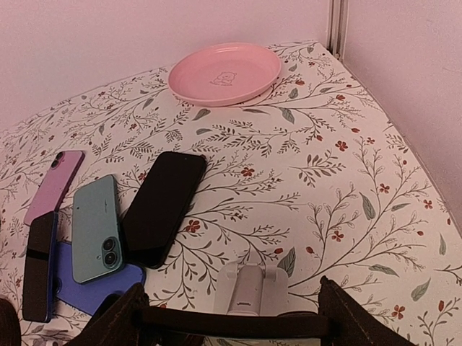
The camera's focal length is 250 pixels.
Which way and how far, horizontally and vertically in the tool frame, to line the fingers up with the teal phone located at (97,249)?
In the gripper's own frame, pointing the fingers straight at the teal phone located at (97,249) calls for a shift of 0.151 m to the left and 0.091 m down.
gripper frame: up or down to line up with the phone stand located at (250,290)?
To aim directly at the phone stand located at (250,290), the end effector must shift, in its own frame, down.
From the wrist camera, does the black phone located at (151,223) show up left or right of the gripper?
Left, I think.
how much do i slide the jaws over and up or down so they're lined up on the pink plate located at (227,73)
The move is 0.009 m to the left and 0.068 m up.
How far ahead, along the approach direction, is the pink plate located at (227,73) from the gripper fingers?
Close to 0.393 m.
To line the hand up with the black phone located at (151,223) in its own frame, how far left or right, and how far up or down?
To center the black phone located at (151,223) on the tool axis, the gripper moves 0.090 m to the left and 0.075 m down.
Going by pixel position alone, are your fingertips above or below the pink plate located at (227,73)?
In the photo, the fingertips are below the pink plate located at (227,73).
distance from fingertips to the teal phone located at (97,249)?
0.211 m.
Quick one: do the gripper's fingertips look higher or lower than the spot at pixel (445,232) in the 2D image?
In the 2D image, the gripper's fingertips appear lower than the spot at pixel (445,232).
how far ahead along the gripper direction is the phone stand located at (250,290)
About 0.050 m.
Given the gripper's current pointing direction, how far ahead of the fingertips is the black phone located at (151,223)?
0.148 m along the approach axis.
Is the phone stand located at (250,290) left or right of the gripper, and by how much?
I'd say 0.012 m to the right.
